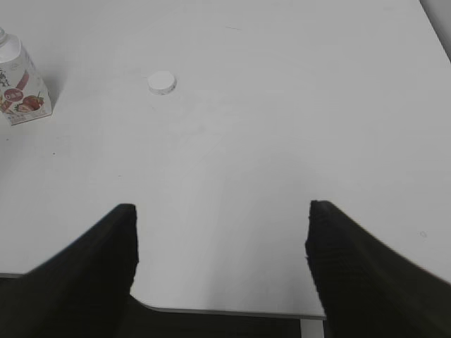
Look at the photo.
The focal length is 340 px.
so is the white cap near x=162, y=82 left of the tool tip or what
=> yes
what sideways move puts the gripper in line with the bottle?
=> left: 23.3 centimeters
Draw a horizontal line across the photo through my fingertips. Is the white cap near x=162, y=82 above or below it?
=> above
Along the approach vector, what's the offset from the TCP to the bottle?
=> around 31.7 centimeters
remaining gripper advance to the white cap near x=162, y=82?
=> around 39.6 centimeters
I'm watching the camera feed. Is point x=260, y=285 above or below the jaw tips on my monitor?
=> below
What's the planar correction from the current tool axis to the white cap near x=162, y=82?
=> left: 8.0 centimeters, then down: 3.6 centimeters
